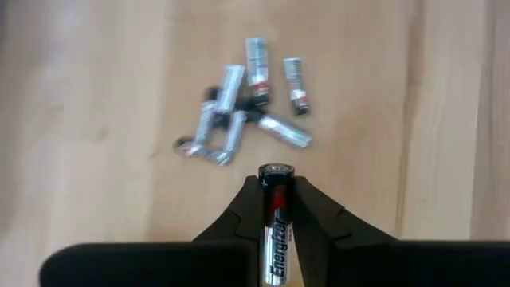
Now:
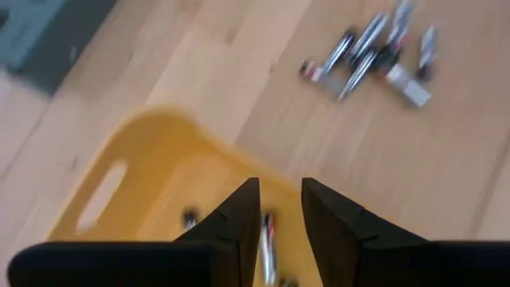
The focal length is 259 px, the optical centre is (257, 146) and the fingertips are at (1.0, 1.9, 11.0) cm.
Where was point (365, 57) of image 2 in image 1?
[235, 112]
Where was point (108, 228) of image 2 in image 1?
out of view
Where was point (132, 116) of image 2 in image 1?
out of view
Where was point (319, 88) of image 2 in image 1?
[204, 156]
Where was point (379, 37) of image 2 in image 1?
[241, 89]
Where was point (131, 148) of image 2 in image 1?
out of view
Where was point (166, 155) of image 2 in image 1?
out of view
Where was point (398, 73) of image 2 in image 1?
[272, 121]
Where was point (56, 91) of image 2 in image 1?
out of view
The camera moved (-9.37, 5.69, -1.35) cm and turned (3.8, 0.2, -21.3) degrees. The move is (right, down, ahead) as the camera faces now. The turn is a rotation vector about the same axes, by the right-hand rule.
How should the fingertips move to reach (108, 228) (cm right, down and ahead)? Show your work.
In image 1: out of view, so can't triangulate
Estimated depth ≈ 18.3 cm
Right of the camera = (x − centre x) × depth ÷ focal length = (108 − 257) × 18.3 ÷ 259 = -10.5 cm
Down from the camera = (y − centre y) × depth ÷ focal length = (228 − 146) × 18.3 ÷ 259 = 5.8 cm
From the fingertips = (right, down, depth) − fingertips = (-10.5, 5.8, 18.3) − (1.0, 1.9, 11.0) = (-11.5, 3.9, 7.3) cm
Would closing now pinch that exact spot? no
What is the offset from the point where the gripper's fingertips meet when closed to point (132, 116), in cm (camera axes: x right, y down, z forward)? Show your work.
In image 1: out of view, so can't triangulate
Estimated depth ≈ 14.7 cm
Right of the camera = (x − centre x) × depth ÷ focal length = (132 − 257) × 14.7 ÷ 259 = -7.1 cm
Down from the camera = (y − centre y) × depth ÷ focal length = (116 − 146) × 14.7 ÷ 259 = -1.7 cm
From the fingertips = (right, down, depth) − fingertips = (-7.1, -1.7, 14.7) − (1.0, 1.9, 11.0) = (-8.1, -3.6, 3.7) cm
Would closing now pinch that exact spot? no
